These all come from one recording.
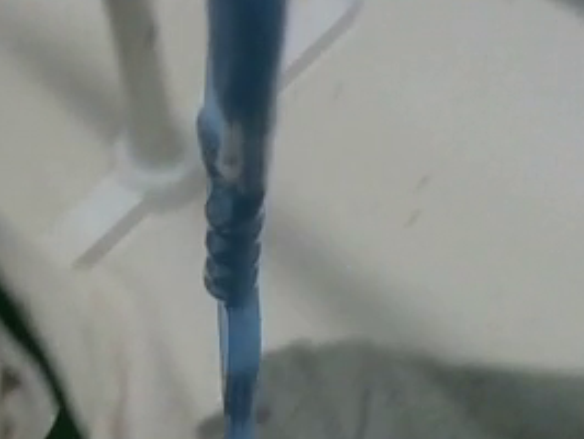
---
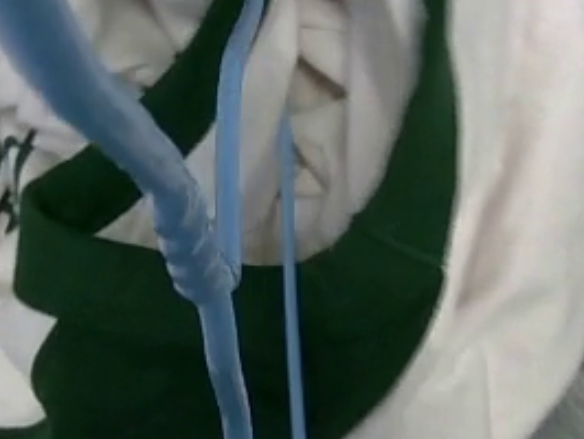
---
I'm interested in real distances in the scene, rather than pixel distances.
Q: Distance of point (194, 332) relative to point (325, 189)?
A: 65 mm.
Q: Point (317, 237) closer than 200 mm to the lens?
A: No.
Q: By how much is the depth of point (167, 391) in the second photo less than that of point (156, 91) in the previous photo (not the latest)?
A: 246 mm.
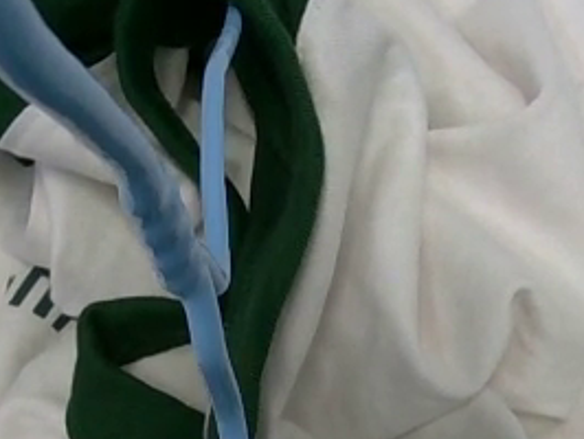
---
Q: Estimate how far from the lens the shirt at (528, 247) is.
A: 196 mm.
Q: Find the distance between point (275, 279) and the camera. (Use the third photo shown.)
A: 169 mm.
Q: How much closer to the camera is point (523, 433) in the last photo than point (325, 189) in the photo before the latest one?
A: 83 mm.
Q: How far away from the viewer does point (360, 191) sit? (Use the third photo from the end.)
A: 549 mm.
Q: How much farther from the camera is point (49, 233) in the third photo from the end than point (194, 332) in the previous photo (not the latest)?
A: 293 mm.
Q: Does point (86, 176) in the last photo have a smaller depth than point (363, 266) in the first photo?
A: Yes.
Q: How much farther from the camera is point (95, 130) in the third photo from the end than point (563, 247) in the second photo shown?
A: 320 mm.
